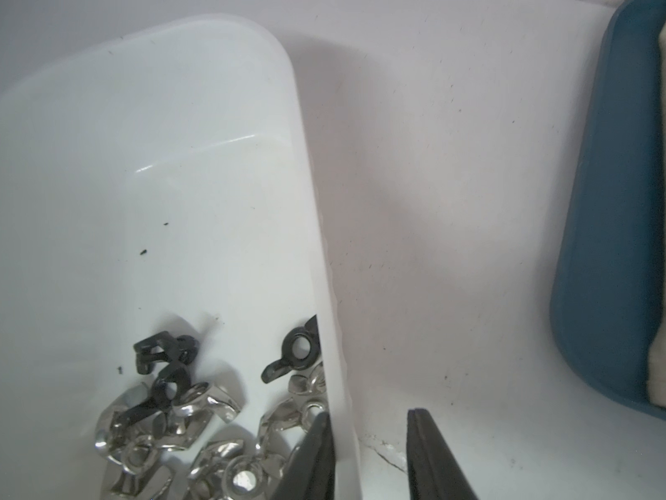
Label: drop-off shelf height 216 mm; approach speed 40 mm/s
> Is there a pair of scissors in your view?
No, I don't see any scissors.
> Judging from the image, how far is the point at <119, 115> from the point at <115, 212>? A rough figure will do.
Approx. 55 mm
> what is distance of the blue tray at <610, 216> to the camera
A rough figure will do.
Approx. 140 mm
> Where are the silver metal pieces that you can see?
The silver pieces are in the white container, next to the black ones.
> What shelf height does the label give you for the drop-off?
The drop-off shelf height is 216 mm.
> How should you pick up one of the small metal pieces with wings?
Close the gripper gently on its wings or central ring, picking one that lies clear of the others so they don't tangle.
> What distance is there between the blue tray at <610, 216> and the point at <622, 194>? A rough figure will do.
Approx. 14 mm
